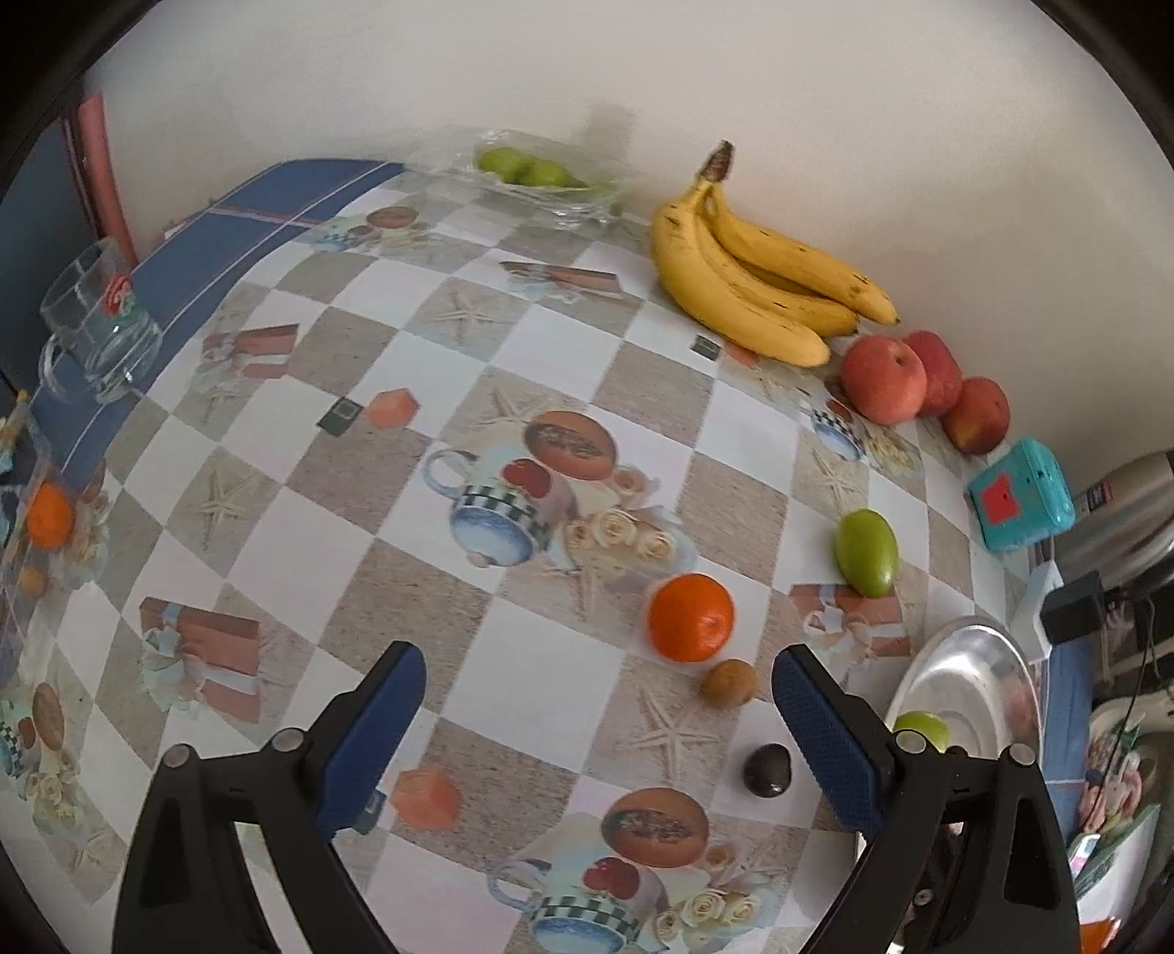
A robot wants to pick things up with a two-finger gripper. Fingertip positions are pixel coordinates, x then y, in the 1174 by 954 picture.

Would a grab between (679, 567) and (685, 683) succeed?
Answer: Yes

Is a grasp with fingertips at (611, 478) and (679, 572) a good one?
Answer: No

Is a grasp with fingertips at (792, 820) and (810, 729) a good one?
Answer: No

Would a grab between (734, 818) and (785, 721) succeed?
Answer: Yes

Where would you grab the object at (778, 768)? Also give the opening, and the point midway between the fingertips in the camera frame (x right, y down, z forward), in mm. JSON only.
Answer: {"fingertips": [[747, 816], [770, 721]], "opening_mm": 50, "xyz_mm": [81, 124, 187]}

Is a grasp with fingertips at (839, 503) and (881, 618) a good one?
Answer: Yes

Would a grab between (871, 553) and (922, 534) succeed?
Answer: No

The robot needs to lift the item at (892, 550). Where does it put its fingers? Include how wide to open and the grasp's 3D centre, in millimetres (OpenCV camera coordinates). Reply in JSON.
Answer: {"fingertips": [[829, 503], [883, 619]], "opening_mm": 81, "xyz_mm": [163, 27, 244]}

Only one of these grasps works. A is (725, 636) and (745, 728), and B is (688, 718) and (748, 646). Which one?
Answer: B

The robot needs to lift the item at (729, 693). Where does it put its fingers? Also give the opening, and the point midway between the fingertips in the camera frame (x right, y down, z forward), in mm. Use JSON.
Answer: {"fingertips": [[697, 725], [748, 648]], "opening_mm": 47, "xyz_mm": [63, 82, 202]}

